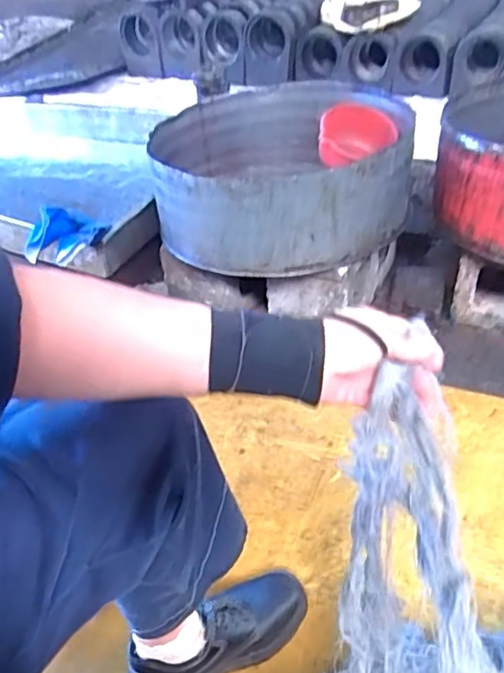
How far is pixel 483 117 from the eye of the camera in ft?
4.918

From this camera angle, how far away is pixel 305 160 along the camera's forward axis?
62.43 inches

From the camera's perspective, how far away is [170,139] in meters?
1.552

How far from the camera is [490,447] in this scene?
3.356ft

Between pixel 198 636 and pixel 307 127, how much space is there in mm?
1237

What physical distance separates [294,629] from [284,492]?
9.90 inches

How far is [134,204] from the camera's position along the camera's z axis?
1.714 m

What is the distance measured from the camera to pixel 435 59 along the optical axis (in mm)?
2525

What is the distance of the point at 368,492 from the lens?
0.465 meters

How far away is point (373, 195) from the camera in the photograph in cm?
115.3

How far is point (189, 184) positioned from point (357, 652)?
0.895 m

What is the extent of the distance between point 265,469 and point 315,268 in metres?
0.410

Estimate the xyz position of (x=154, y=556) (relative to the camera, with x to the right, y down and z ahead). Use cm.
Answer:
(-8.2, 18.4, 47.4)

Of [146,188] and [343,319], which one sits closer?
[343,319]

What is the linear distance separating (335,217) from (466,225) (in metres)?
0.252

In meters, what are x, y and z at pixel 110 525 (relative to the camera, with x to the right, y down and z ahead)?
(-0.115, 0.155, 0.462)

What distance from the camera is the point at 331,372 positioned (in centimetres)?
43.7

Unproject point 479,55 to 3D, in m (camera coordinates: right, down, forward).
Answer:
(0.891, -1.083, 2.562)

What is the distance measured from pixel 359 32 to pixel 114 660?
254.2 cm
